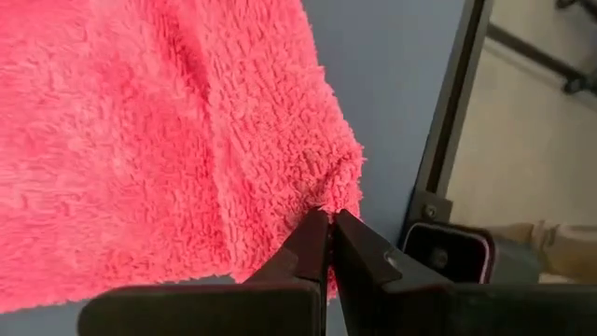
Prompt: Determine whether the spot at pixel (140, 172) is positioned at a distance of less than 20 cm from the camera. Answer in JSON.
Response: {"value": true}

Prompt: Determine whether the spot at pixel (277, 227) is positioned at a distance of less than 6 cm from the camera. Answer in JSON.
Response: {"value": false}

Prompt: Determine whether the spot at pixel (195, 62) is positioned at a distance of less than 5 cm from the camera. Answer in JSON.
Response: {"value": false}

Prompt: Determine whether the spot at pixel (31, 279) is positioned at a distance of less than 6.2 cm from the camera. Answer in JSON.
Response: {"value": false}

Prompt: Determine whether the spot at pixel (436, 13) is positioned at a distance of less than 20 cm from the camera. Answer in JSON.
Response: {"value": true}

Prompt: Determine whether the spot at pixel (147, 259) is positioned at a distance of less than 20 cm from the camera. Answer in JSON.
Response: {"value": true}

